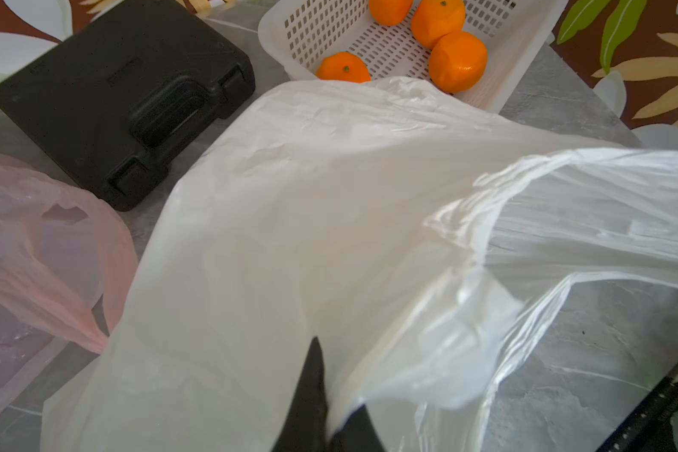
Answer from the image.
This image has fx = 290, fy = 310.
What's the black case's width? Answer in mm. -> About 225 millimeters
